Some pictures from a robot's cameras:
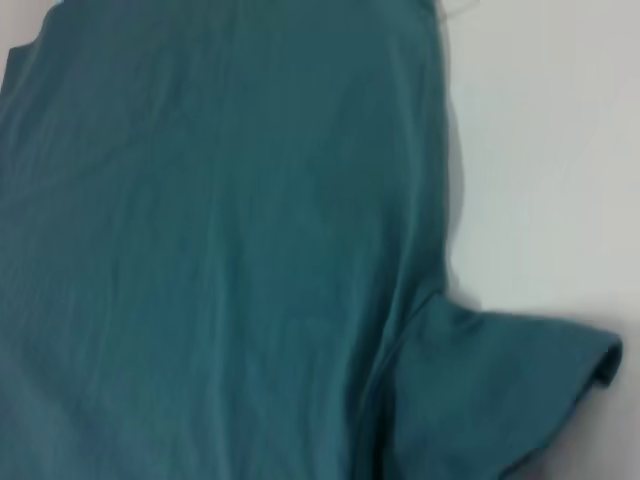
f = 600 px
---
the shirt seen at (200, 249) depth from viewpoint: 14.5 inches
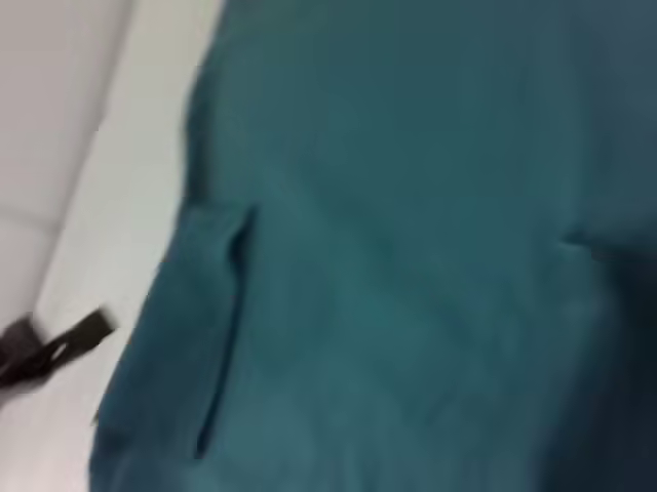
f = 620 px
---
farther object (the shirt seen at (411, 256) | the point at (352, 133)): the point at (352, 133)
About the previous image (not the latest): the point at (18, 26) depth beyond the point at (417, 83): 17.8 inches
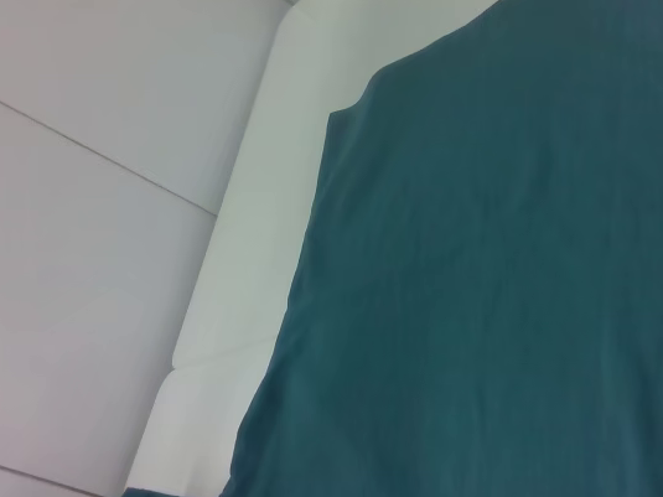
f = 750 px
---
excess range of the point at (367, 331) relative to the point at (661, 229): 7.4 inches
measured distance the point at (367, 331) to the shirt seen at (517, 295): 6.1 inches
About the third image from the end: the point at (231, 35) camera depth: 17.6 inches
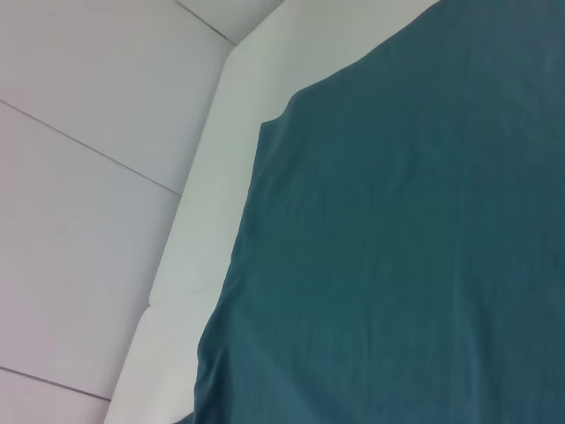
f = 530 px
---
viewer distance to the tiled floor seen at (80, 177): 35.7 inches
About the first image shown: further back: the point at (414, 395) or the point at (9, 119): the point at (9, 119)
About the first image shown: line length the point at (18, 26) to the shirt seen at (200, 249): 22.7 inches
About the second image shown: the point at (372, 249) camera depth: 13.4 inches
